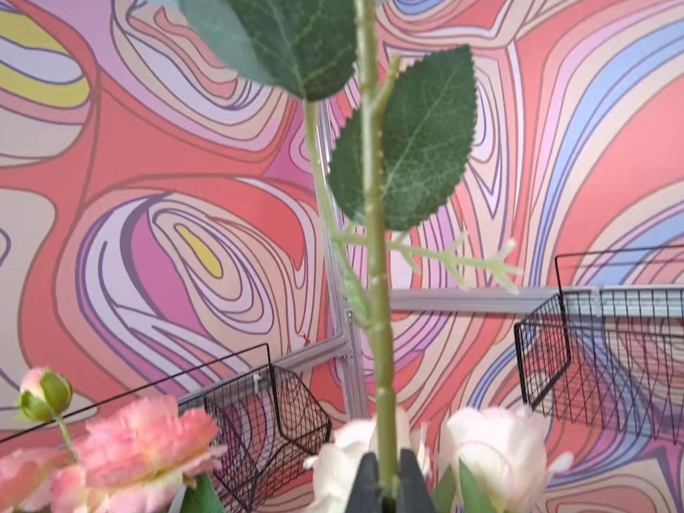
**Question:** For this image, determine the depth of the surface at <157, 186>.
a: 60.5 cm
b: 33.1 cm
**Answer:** a

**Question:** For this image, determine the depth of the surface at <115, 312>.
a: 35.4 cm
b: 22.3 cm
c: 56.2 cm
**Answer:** c

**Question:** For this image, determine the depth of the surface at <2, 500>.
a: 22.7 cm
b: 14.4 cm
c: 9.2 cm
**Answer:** a

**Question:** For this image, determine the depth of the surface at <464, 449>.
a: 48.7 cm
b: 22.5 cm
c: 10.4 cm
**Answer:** b

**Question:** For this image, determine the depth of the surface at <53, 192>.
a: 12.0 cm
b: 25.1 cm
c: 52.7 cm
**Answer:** c

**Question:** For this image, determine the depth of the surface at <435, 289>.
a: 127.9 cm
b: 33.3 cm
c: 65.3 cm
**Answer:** c

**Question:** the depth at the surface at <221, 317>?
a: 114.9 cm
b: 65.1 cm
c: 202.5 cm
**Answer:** b

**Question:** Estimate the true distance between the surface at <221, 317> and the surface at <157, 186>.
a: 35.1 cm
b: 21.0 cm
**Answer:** b

